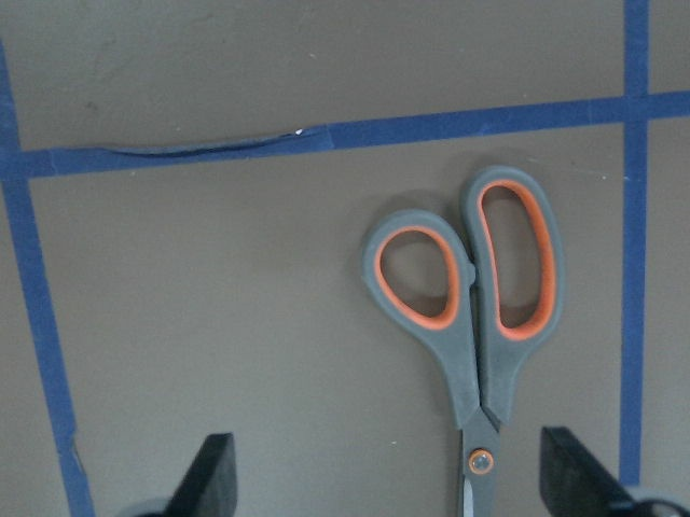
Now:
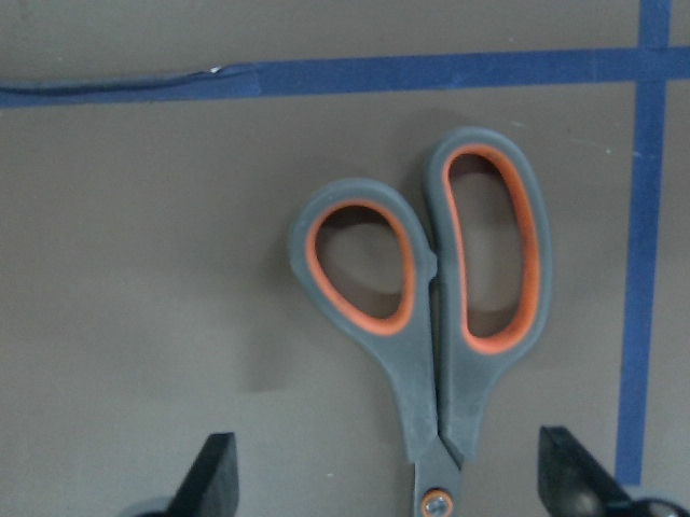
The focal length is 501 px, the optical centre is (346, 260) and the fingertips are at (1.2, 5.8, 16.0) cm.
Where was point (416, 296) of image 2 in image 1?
[460, 299]
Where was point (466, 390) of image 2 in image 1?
[501, 369]
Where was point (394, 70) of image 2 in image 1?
[435, 124]
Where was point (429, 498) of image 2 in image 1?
[475, 456]
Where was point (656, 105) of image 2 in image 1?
[640, 139]
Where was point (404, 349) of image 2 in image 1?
[452, 340]
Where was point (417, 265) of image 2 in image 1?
[460, 275]
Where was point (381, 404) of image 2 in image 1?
[432, 384]
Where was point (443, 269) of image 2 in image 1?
[480, 276]
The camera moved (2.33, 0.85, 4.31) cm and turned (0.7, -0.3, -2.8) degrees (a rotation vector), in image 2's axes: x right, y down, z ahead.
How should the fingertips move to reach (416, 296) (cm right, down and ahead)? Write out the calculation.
Match in image 1: (460, 299)
Lens distortion: small
Without the rotation = (460, 299) rotated by (-0.7, 0.3, 2.8) degrees = (461, 311)
Shift in x = 461 − 416 = 45 px
Pixels from centre = 461 − 346 = 115 px
Depth = (focal length × move right − pixels from centre × move ahead) / shift = (501 × 2.33 − 115 × 4.31) / 45 = (1167.33 − 495.65) / 45 = 671.68 / 45 = 14.9 cm
Right of the camera = (x − centre x) × depth / focal length = (416 − 346) × 14.9 / 501 = 2.1 cm
Down from the camera = (y − centre y) × depth / focal length = (296 − 260) × 14.9 / 501 = 1.1 cm
From the fingertips = (right, down, depth) − fingertips = (2.1, 1.1, 14.9) − (1.2, 5.8, 16.0) = (0.9, -4.7, -1.1) cm
Would closing now pinch that exact spot? no
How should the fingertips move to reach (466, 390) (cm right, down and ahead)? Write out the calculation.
Match in image 1: (501, 369)
Lens distortion: small
Without the rotation = (501, 369) rotated by (-0.7, 0.3, 2.8) degrees = (499, 383)
Shift in x = 499 − 466 = 33 px
Pixels from centre = 499 − 346 = 153 px
Depth = (focal length × move right − pixels from centre × move ahead) / shift = (501 × 2.33 − 153 × 4.31) / 33 = (1167.33 − 659.43) / 33 = 507.9 / 33 = 15.4 cm
Right of the camera = (x − centre x) × depth / focal length = (466 − 346) × 15.4 / 501 = 3.7 cm
Down from the camera = (y − centre y) × depth / focal length = (390 − 260) × 15.4 / 501 = 4.0 cm
From the fingertips = (right, down, depth) − fingertips = (3.7, 4.0, 15.4) − (1.2, 5.8, 16.0) = (2.5, -1.8, -0.6) cm
Would closing now pinch that exact spot? maybe
